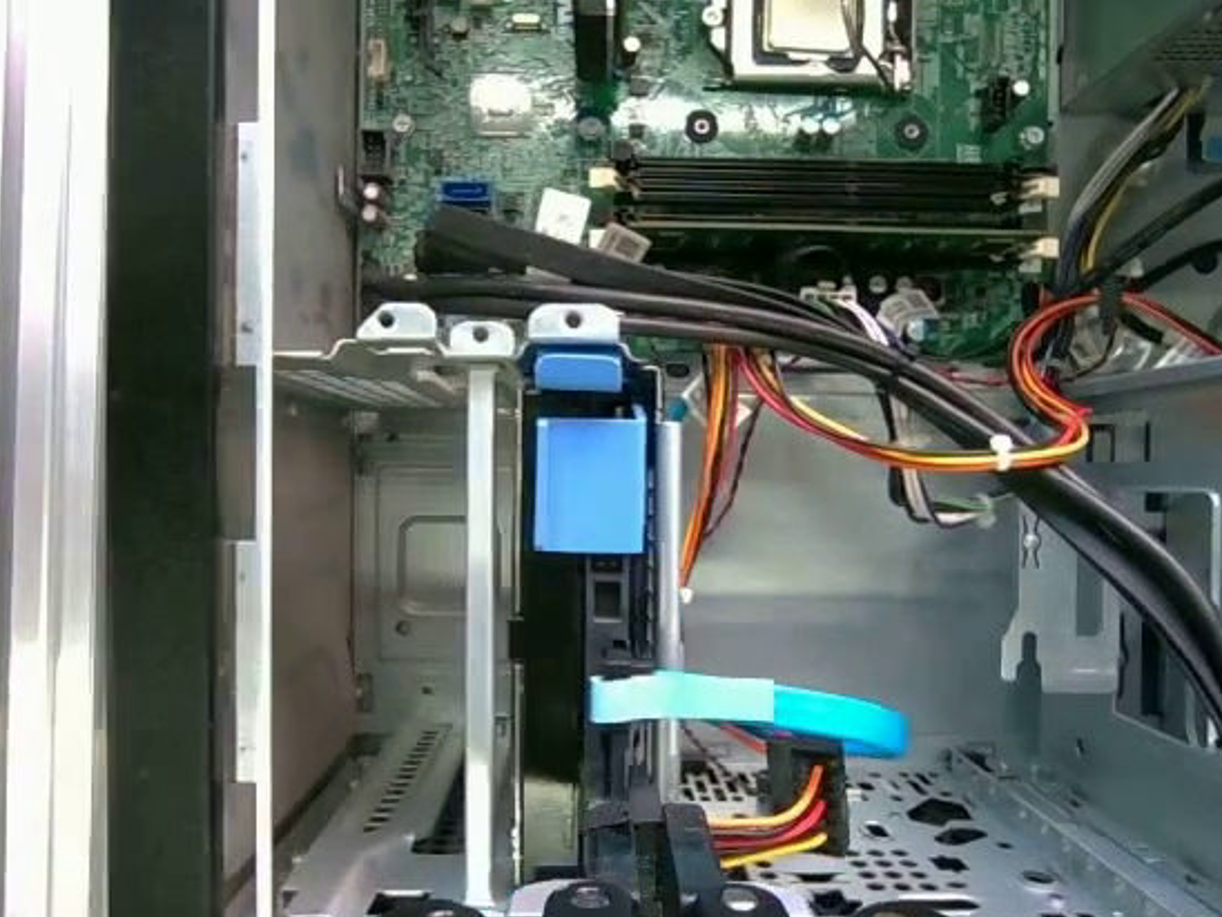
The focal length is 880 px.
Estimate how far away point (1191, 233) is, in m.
0.326
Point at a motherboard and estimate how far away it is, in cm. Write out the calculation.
Location: (806, 117)
Endpoints: (360, 150), (1049, 150)
Size in the image = 1049 - 360 = 689 px
Physical size: about 24.6 cm
Depth = focal length * physical size / size in the image = 880 * 24.6 / 689 = 31.4 cm
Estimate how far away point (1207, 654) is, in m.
0.207
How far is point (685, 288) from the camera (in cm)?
24.8
